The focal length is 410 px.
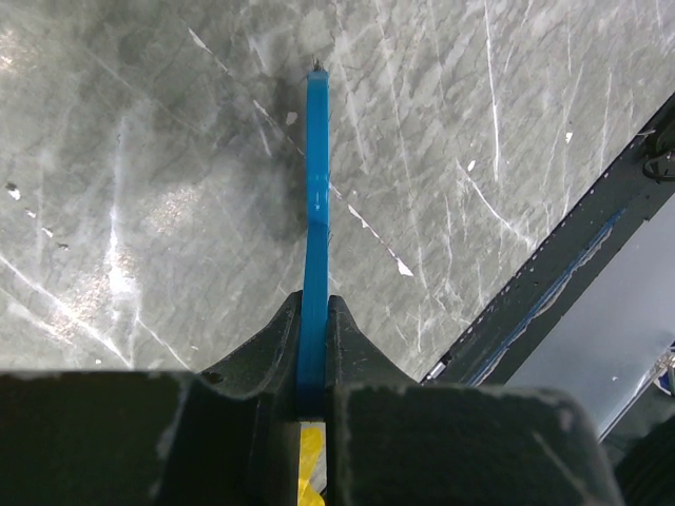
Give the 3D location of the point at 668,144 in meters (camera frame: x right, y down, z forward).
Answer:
(0.322, -0.107, 0.396)

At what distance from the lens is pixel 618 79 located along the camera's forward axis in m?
0.334

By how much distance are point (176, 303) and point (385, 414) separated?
8.42 inches

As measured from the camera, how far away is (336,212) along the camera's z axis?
0.253m

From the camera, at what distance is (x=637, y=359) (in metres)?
0.640

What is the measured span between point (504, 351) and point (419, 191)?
0.225 meters

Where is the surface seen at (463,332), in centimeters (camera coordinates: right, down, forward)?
(11.6, 7.0, 37.6)

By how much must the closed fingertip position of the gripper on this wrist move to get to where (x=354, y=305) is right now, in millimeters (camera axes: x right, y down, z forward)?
(19, 17, 144)

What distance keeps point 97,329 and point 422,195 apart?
8.28 inches

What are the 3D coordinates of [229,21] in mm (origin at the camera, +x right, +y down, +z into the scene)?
(-48, -105, 183)

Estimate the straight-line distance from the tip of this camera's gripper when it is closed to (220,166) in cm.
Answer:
10.0

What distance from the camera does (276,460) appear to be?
0.218 feet

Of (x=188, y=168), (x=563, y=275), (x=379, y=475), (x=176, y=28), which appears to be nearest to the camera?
(x=379, y=475)

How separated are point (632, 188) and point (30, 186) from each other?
49.0 centimetres

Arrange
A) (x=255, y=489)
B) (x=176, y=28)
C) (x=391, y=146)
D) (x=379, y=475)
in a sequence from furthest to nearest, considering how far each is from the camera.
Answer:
(x=391, y=146) > (x=176, y=28) > (x=255, y=489) > (x=379, y=475)

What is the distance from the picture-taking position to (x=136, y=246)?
20.4 cm

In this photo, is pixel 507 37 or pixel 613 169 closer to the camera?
pixel 507 37

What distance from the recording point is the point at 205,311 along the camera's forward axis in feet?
0.777

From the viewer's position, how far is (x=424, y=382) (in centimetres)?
37.5

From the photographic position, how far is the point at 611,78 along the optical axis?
1.080 ft

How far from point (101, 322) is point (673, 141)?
0.505 metres

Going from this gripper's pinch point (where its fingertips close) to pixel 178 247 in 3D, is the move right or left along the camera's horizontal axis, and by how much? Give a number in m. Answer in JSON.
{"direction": "left", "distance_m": 0.076}

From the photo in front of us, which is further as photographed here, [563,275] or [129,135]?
[563,275]

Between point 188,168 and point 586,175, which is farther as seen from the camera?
point 586,175

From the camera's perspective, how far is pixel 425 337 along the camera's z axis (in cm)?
35.0

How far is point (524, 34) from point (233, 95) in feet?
0.651

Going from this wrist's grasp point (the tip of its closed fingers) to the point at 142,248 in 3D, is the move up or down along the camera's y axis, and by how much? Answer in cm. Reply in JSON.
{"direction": "up", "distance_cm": 2.1}
